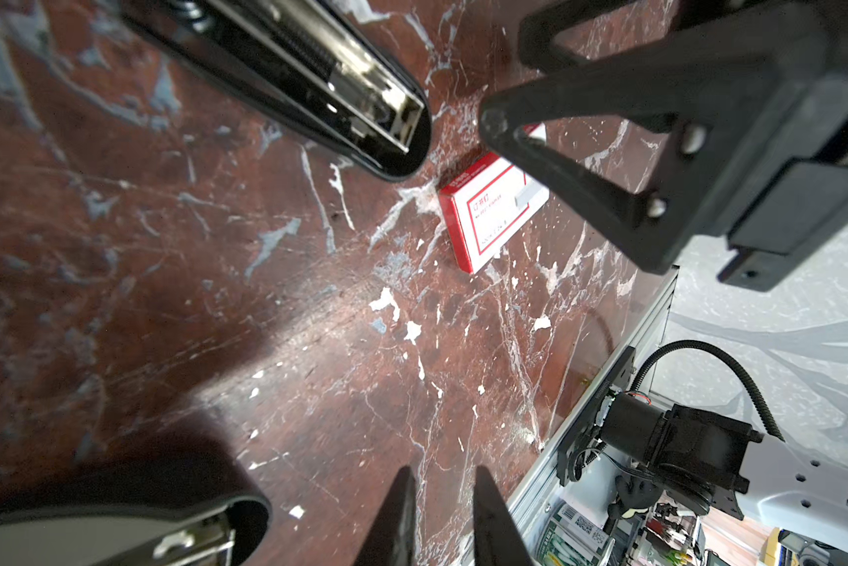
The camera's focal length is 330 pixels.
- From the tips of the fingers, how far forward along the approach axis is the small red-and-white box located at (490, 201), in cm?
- ~9.4 centimetres.
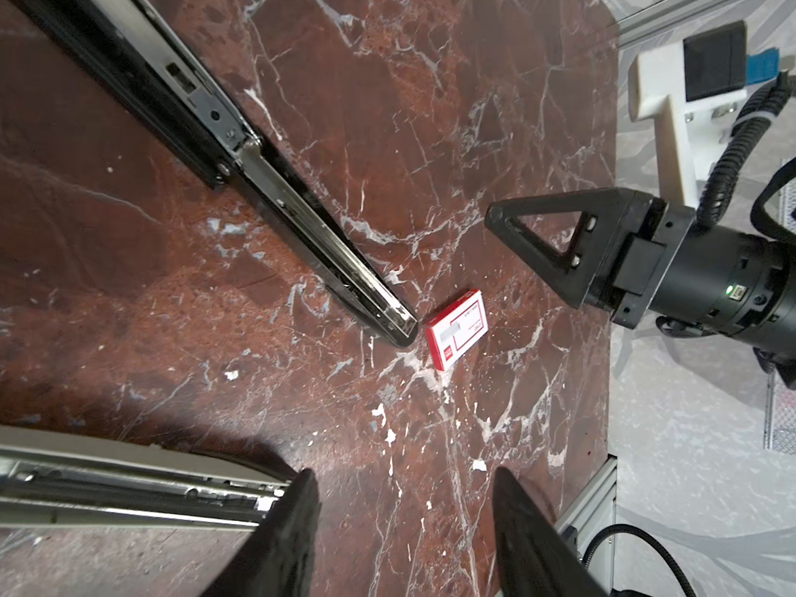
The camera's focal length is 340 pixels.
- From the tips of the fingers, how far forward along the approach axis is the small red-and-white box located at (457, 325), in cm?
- ~18.5 centimetres.
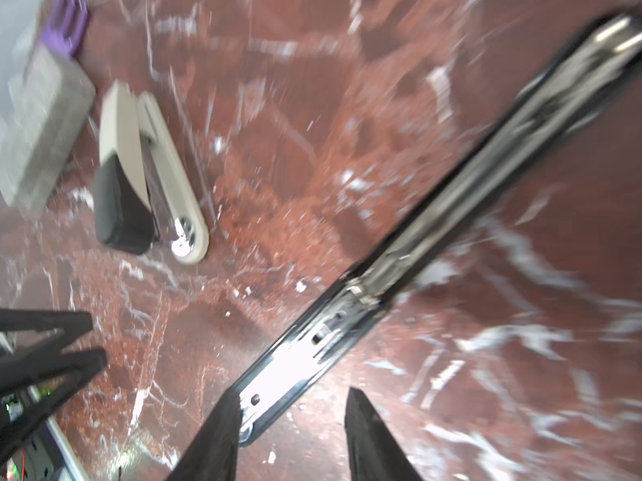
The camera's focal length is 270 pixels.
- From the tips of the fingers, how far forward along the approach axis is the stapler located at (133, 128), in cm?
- ~17.2 centimetres.
